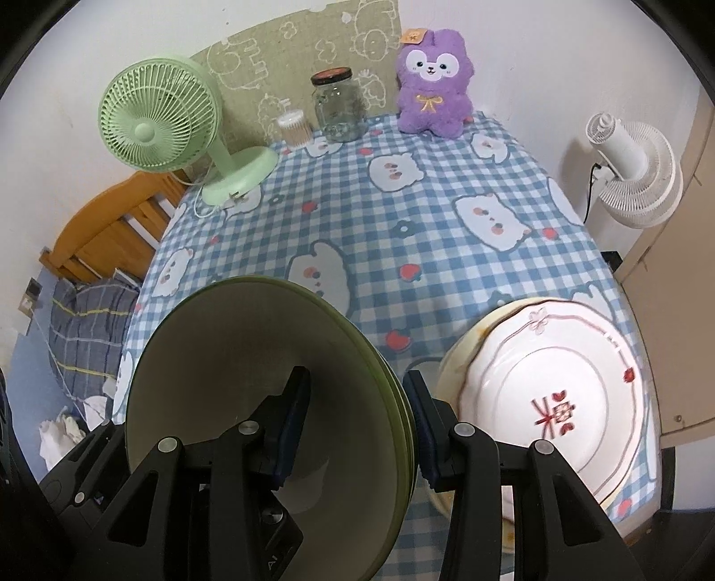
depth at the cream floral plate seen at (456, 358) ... 19.1 cm.
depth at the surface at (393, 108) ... 45.6 cm.
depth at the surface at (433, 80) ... 32.1 cm.
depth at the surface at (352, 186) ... 37.3 cm.
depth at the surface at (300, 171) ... 42.4 cm.
